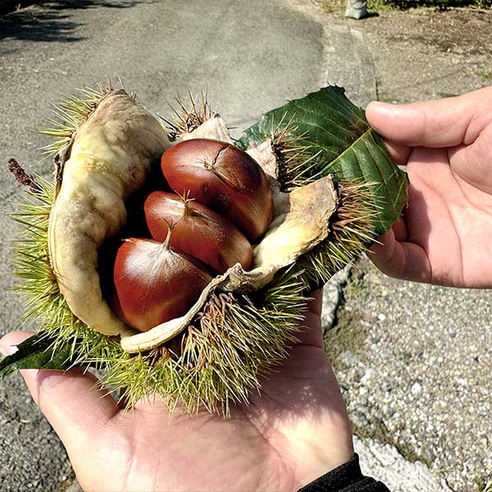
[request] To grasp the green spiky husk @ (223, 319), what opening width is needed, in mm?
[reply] Looks like 106 mm.
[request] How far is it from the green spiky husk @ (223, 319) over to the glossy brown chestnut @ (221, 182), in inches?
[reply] ~1.8 in
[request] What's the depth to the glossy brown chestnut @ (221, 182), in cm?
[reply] It's 26.3 cm away.
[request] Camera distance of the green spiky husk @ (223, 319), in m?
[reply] Its depth is about 0.241 m.
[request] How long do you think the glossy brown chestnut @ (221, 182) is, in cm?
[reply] It measures roughly 3.9 cm.
